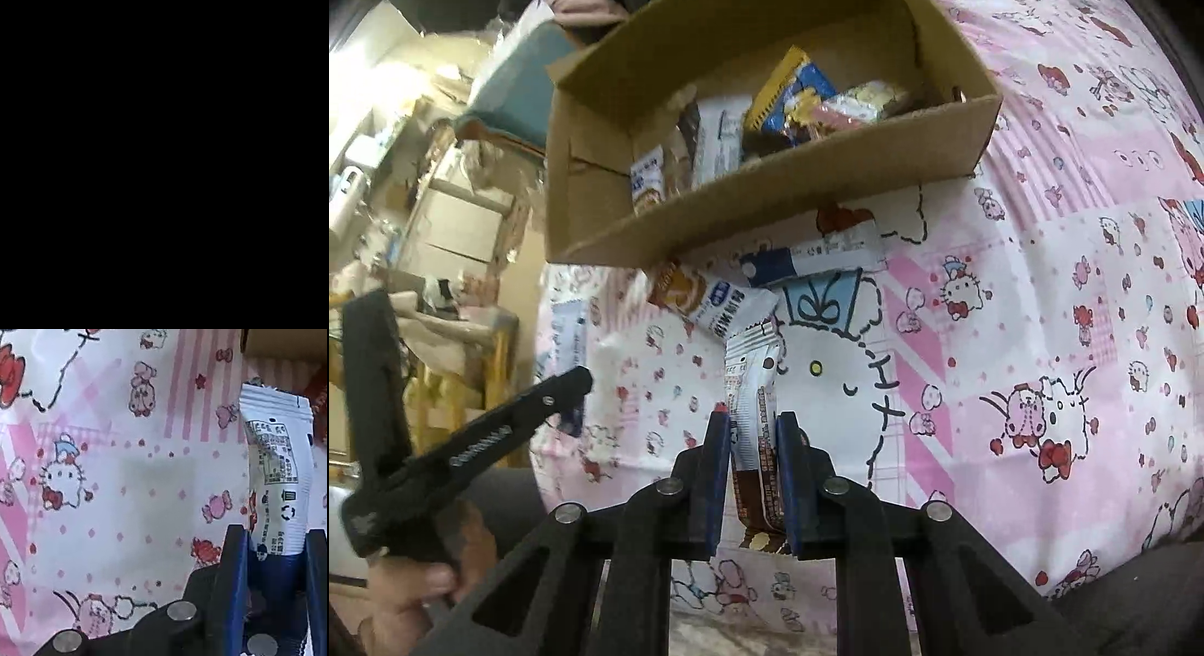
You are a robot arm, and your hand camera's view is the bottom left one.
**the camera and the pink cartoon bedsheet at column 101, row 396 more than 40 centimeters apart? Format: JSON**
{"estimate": false}

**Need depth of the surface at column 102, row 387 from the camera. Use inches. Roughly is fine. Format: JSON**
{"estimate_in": 8}

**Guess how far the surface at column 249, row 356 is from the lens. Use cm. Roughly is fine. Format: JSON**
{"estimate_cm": 20}

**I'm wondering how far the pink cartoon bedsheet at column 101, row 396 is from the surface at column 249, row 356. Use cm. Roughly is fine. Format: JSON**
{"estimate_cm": 9}

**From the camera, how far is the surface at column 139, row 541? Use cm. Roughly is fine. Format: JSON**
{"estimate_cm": 19}

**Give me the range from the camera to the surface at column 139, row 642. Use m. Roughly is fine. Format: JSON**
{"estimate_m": 0.08}

